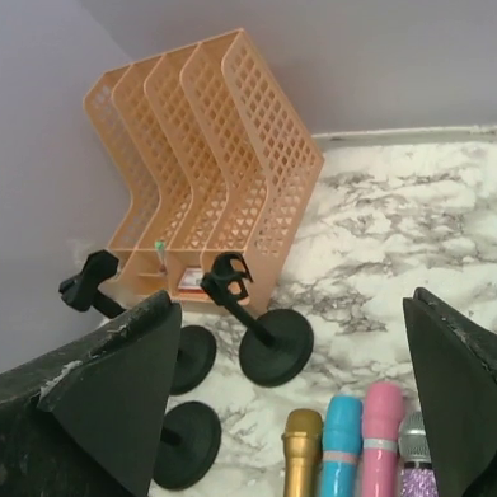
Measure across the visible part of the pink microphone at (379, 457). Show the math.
Actual size ≈ 3.5 cm
Opposite edges: (362, 457), (396, 458)
Apparent size = sqrt((396 - 362)^2 + (458 - 457)^2) = 34 px
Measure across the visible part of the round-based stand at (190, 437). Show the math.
Actual size ≈ 11.0 cm
Opposite edges: (180, 490), (197, 402)
Apparent size = sqrt((197 - 180)^2 + (490 - 402)^2) = 90 px
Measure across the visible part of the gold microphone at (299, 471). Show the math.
Actual size ≈ 3.3 cm
Opposite edges: (284, 471), (315, 471)
Apparent size = 315 - 284 = 31 px
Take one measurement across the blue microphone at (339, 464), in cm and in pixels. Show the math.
Actual size ≈ 3.5 cm
Opposite edges: (323, 463), (356, 466)
Apparent size = sqrt((356 - 323)^2 + (466 - 463)^2) = 33 px
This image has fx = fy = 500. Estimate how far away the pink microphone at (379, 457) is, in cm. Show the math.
Depth = focal length * actual size / apparent size = 500 * 3.5 / 34 = 51.5 cm
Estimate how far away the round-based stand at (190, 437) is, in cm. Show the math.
Depth = focal length * actual size / apparent size = 500 * 11.0 / 90 = 61.1 cm
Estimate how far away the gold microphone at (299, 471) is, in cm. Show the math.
Depth = focal length * actual size / apparent size = 500 * 3.3 / 31 = 53.2 cm
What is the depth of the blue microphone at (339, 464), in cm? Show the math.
Depth = focal length * actual size / apparent size = 500 * 3.5 / 33 = 53.0 cm
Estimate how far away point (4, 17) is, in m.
0.798
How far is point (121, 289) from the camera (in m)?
0.835
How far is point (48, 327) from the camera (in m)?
0.884
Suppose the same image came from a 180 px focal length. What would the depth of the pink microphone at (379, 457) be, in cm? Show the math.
Depth = focal length * actual size / apparent size = 180 * 3.5 / 34 = 18.5 cm
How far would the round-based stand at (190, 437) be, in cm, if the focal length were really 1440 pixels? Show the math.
Depth = focal length * actual size / apparent size = 1440 * 11.0 / 90 = 176.0 cm
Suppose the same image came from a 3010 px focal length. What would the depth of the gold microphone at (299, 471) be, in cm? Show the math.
Depth = focal length * actual size / apparent size = 3010 * 3.3 / 31 = 320.4 cm
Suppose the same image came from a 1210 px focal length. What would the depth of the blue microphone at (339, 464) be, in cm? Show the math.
Depth = focal length * actual size / apparent size = 1210 * 3.5 / 33 = 128.3 cm
